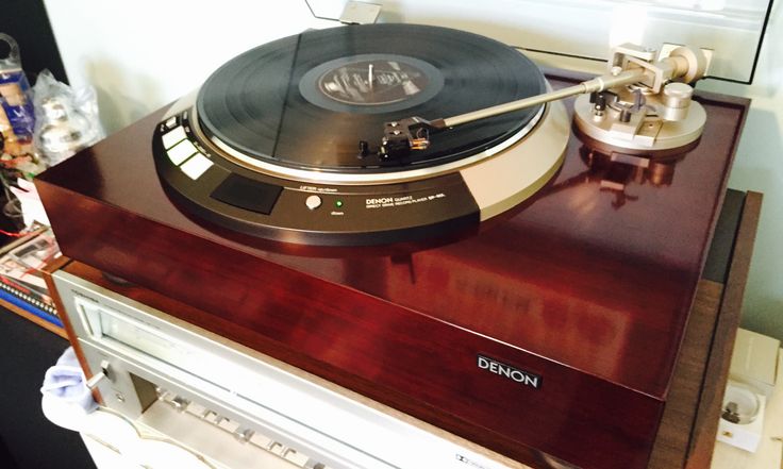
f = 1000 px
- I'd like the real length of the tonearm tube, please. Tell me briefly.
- Somewhere around 0.289 m.
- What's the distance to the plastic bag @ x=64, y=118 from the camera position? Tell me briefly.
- About 1.257 m.
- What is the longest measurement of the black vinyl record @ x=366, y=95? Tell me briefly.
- 0.291 m, roughly.
